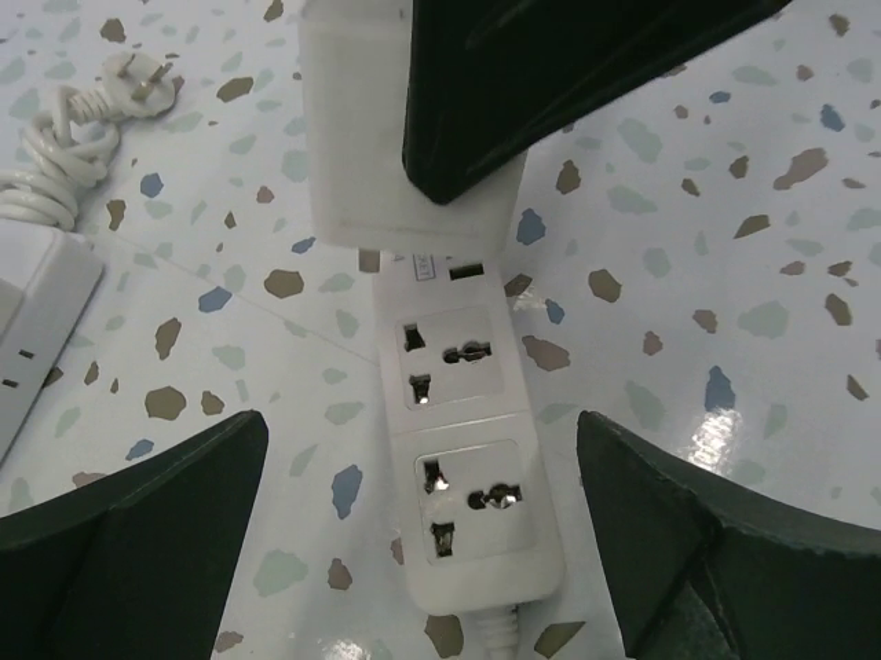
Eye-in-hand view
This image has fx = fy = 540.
Suppose the power strip @ [50, 271] stays put and the small white socket strip @ [478, 521] is blown away from it. Would the small white socket strip @ [478, 521] drift to the right in the photo?
Options: yes | no
yes
Cropping away the half of the image without the power strip @ [50, 271], which half would be kept, right or left?
Options: left | right
left
